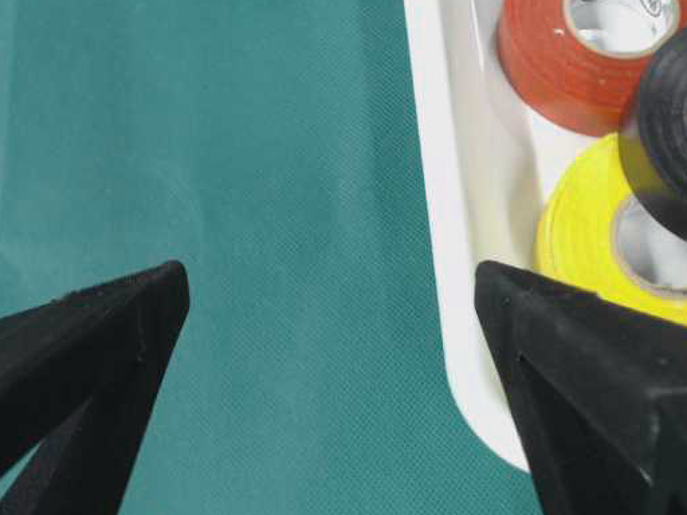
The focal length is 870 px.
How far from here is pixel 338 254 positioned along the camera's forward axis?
0.277 m

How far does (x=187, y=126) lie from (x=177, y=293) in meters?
0.152

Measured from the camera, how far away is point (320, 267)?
0.276 metres

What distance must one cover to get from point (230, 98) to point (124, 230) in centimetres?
5.8

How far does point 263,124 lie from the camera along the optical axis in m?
0.293

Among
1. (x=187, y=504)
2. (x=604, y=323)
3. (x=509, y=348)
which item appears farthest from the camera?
(x=187, y=504)

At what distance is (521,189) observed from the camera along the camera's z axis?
0.909 feet

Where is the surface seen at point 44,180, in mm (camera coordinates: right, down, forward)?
(-99, -26, 288)

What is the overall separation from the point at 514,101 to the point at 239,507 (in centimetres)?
15.4

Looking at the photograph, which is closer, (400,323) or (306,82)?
(400,323)

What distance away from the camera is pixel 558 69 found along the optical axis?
0.267m

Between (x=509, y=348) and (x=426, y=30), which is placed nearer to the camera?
(x=509, y=348)

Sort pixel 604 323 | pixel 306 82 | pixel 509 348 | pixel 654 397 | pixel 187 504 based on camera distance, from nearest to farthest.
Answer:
pixel 654 397, pixel 604 323, pixel 509 348, pixel 187 504, pixel 306 82

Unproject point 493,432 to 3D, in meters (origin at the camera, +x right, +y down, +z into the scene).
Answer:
(0.037, 0.043, 0.217)

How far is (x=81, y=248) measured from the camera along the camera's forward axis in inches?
11.02

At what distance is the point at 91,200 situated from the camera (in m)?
0.285

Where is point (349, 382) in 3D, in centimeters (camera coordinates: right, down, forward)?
(0.2, 3.8, 26.3)

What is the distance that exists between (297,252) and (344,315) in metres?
0.026

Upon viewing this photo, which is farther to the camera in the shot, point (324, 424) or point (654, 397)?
point (324, 424)

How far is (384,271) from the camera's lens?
27.4 cm

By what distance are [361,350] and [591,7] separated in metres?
0.138

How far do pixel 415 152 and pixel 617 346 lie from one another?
19.0 centimetres

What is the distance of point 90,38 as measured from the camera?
30.6 cm
